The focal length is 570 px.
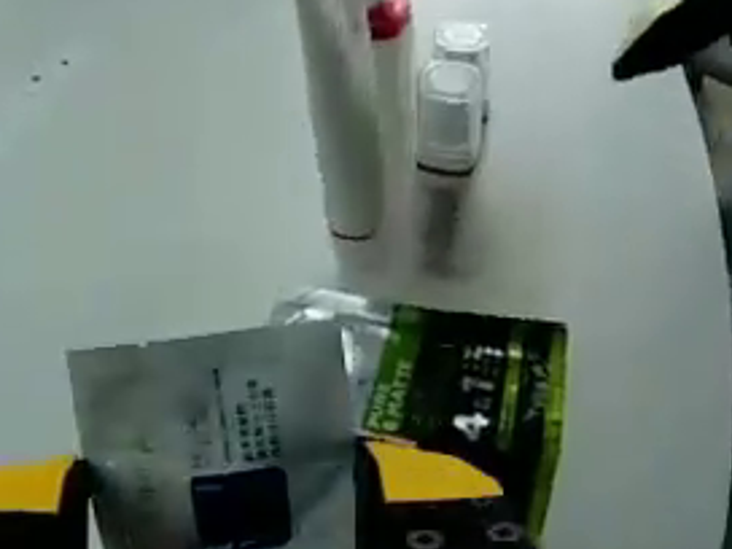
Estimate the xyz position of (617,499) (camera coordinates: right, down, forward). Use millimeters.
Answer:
(127, 109, 240)

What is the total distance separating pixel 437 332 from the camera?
0.968 feet

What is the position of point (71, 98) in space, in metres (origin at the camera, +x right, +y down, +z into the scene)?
(-0.270, -0.162, 0.456)

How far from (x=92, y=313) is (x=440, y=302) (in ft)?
0.671

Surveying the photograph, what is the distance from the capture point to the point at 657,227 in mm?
329

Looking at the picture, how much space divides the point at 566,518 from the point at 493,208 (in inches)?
7.42

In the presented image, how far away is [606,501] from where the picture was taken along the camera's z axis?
0.240m

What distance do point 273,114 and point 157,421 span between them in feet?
1.109

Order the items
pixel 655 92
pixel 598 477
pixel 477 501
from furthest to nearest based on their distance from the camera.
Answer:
pixel 655 92, pixel 598 477, pixel 477 501

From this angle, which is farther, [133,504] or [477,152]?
[477,152]

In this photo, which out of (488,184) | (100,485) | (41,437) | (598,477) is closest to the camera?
(100,485)

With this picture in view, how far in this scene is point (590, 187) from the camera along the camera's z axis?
1.157ft

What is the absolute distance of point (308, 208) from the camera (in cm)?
35.7

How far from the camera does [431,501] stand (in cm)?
9.2

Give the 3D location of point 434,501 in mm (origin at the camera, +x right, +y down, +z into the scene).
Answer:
(13, 38, 91)

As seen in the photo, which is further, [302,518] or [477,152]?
[477,152]

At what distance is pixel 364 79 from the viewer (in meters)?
0.229

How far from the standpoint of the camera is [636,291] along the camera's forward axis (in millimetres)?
305

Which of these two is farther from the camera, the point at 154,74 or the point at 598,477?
the point at 154,74

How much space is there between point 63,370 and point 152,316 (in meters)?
0.063

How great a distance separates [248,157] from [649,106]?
31.6cm

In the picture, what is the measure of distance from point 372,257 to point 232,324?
0.086 m

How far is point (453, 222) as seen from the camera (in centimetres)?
27.9
